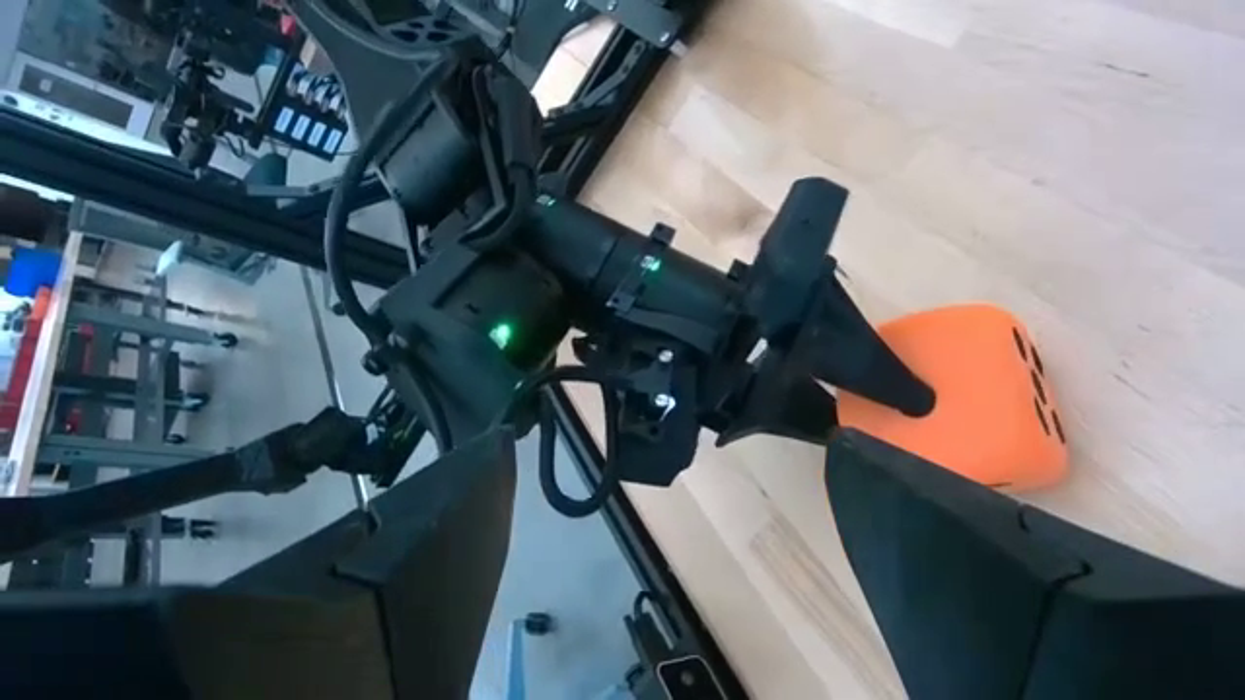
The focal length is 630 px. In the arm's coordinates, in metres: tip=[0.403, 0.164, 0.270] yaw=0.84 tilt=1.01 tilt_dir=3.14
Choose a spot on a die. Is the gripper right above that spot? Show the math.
Die: at (973, 391)
Spot straight below the gripper: (1075, 519)
Offset right in the picture ≈ -0.015 m
Offset up in the picture ≈ 0.053 m
Picture right, in the arm's axes = (cos(yaw), sin(yaw)) = (cos(0.84), sin(0.84)) = (0.667, 0.745)
Picture up, in the arm's axes = (-sin(yaw), cos(yaw)) = (-0.745, 0.667)
Move = offset right × picture right + offset up × picture up = -0.015 × (0.667, 0.745) + 0.053 × (-0.745, 0.667) = (-0.049, 0.024) m
Target = tip + move = (0.403, 0.164) + (-0.049, 0.024) = (0.354, 0.188) m
Distance to move = √((-0.049)² + 0.024²) = 0.055 m
Lined up (within 0.02 m)? 0.055 ≥ 0.02, so no
